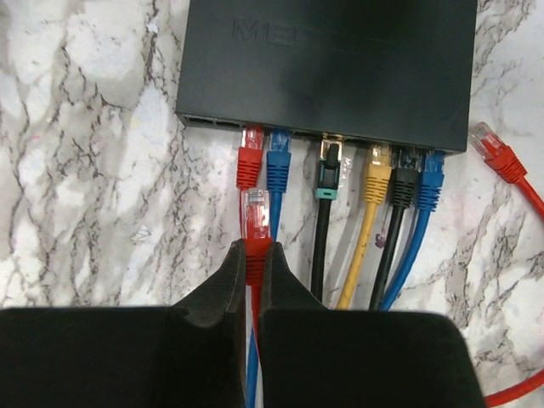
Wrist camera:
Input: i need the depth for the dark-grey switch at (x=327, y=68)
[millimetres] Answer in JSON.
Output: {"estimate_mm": 178}
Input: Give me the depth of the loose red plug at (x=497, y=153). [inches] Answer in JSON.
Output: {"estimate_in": 8.1}
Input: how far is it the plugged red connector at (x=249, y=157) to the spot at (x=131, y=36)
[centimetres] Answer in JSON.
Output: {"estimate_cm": 10.4}
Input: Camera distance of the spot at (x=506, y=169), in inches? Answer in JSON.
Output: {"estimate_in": 8.1}
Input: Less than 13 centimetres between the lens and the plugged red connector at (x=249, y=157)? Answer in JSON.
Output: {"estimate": false}
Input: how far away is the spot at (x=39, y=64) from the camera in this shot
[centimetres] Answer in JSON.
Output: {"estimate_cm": 18.9}
